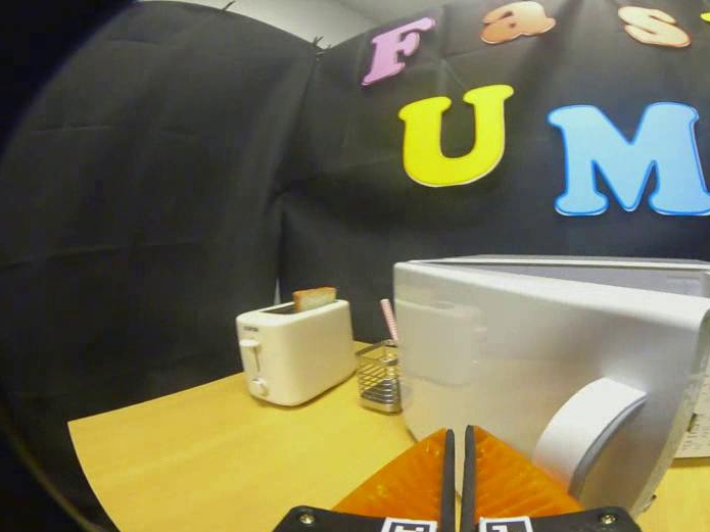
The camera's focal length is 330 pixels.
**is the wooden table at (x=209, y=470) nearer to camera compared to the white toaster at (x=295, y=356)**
Yes.

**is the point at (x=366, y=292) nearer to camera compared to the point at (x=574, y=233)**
No.

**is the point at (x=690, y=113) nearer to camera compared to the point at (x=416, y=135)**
Yes.

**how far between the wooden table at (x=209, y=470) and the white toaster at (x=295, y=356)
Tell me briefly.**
Estimated: 25.2 cm.

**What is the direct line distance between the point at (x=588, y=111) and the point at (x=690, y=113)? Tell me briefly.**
23.6 cm or so.

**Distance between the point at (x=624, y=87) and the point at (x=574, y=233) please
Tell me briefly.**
I get 42.7 cm.

